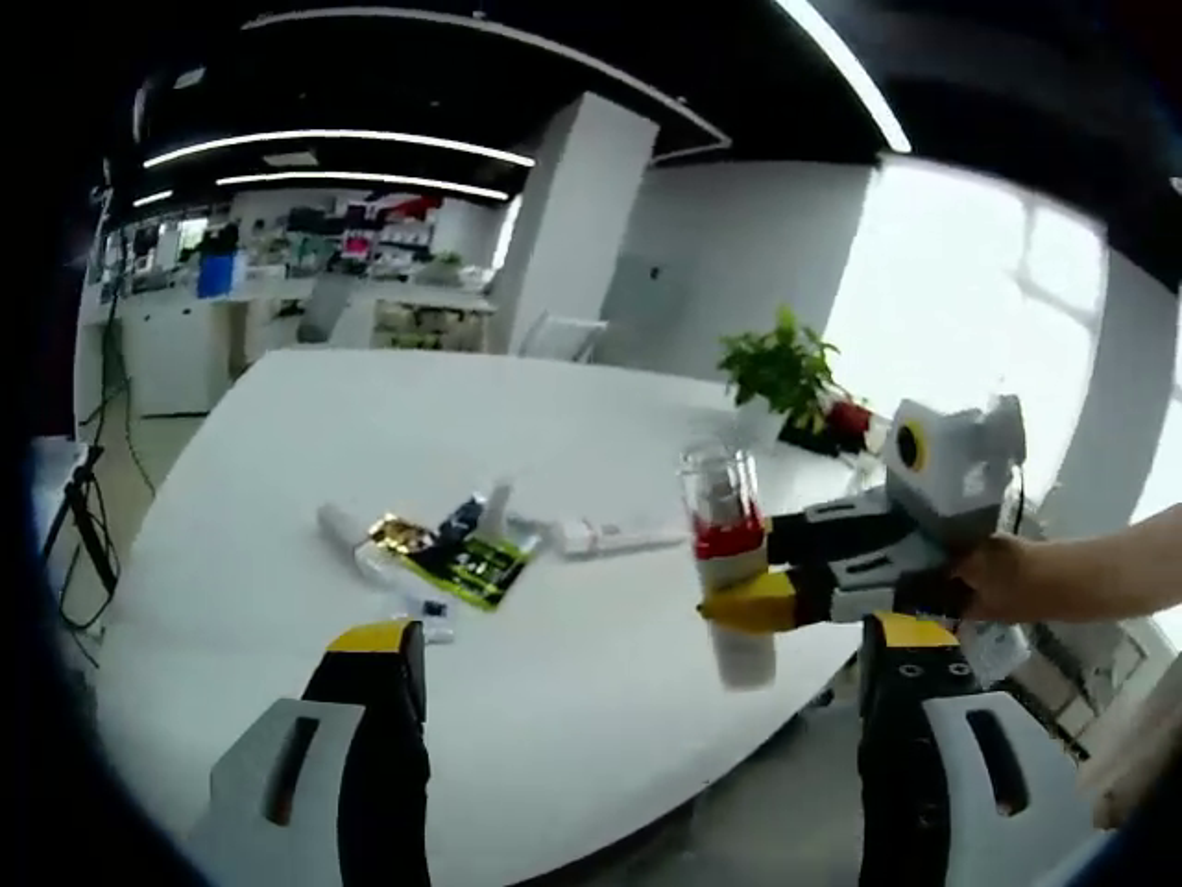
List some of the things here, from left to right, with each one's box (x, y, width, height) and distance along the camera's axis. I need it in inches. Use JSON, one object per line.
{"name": "green potted plant", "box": [416, 251, 48, 35], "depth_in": 140.5}
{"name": "white chair", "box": [517, 312, 91, 50], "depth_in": 50.7}
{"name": "white tube", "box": [550, 519, 139, 37], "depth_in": 16.7}
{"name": "green potted plant", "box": [718, 307, 119, 138], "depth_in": 38.6}

